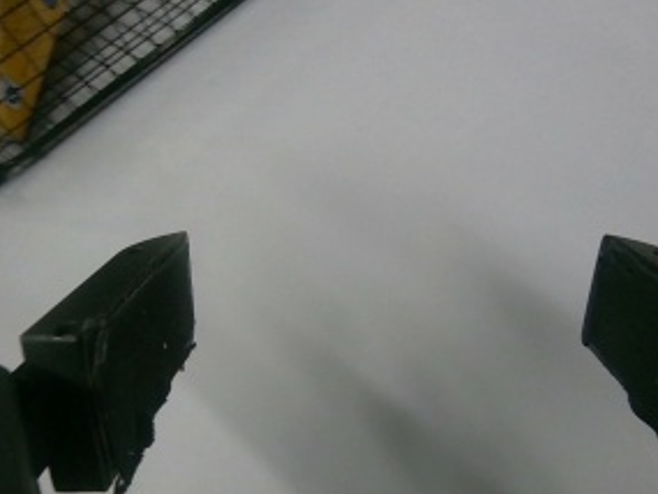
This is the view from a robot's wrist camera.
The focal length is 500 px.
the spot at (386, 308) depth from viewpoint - 0.177 m.
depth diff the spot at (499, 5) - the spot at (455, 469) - 0.098 m.
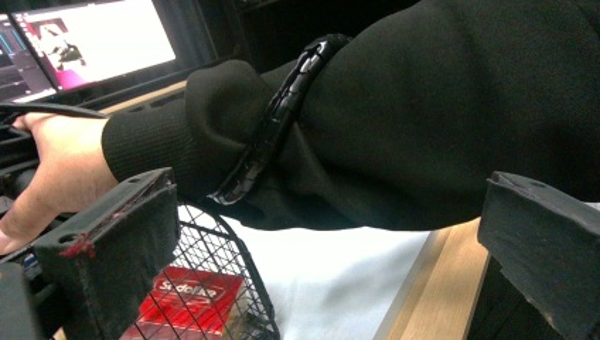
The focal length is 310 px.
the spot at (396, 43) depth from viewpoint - 0.153 m.
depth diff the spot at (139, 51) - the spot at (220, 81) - 1.353 m.
